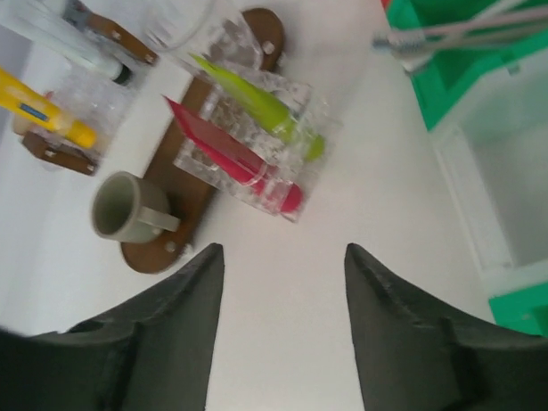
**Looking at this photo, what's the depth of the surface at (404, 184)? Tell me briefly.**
308 mm from the camera.

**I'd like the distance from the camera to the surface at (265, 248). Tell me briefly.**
Looks like 362 mm.

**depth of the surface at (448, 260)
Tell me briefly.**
Close to 276 mm.

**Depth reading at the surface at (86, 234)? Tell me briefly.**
About 510 mm from the camera.

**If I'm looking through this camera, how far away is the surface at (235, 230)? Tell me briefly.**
385 mm from the camera.

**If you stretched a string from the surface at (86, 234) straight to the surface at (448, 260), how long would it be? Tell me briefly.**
Looks like 440 mm.

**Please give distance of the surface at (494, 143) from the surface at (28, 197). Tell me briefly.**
About 642 mm apart.

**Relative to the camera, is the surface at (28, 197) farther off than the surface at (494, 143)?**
Yes.

